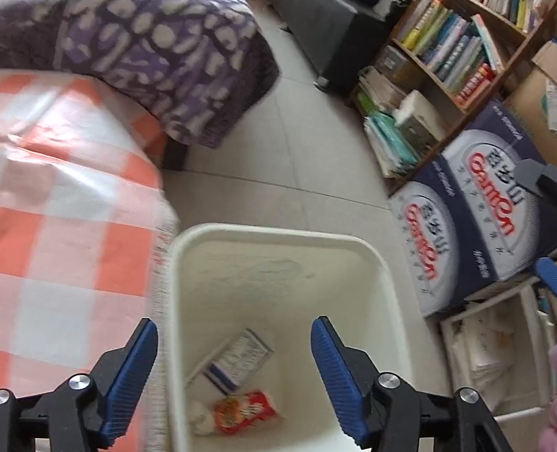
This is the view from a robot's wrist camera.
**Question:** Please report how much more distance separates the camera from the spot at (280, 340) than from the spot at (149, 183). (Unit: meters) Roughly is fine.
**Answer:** 0.20 m

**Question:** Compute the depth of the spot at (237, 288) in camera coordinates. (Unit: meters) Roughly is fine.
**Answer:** 0.33 m

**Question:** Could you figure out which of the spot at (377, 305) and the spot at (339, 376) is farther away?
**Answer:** the spot at (377, 305)

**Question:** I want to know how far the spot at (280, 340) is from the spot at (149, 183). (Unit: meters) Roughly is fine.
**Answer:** 0.33 m

